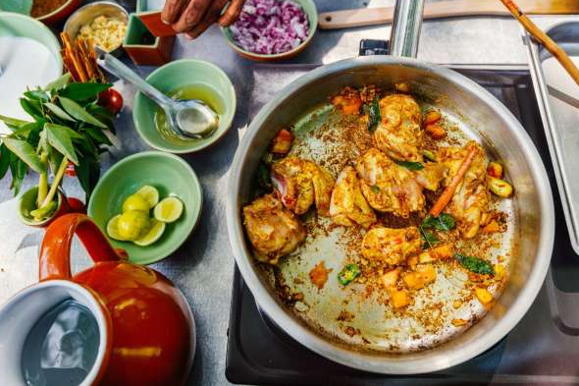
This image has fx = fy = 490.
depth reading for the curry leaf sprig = 43.2 cm
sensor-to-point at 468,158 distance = 44.9 cm
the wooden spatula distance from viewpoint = 58.3 cm
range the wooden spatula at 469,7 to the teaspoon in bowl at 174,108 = 35.9 cm
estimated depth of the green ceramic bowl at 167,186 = 49.4 cm
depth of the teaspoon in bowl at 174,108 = 50.4 cm
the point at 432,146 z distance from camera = 48.6 cm
